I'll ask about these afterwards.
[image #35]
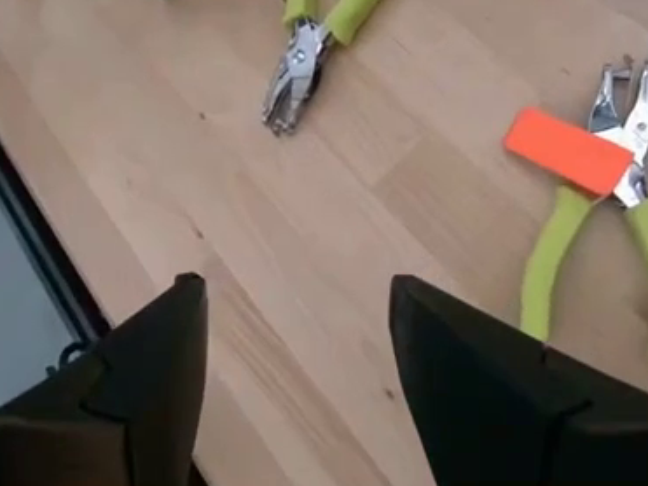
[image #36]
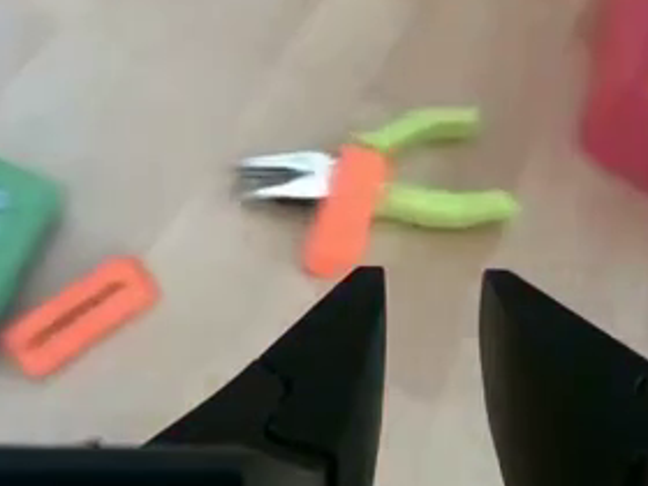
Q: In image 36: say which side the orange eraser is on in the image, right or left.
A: left
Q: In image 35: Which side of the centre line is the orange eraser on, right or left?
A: right
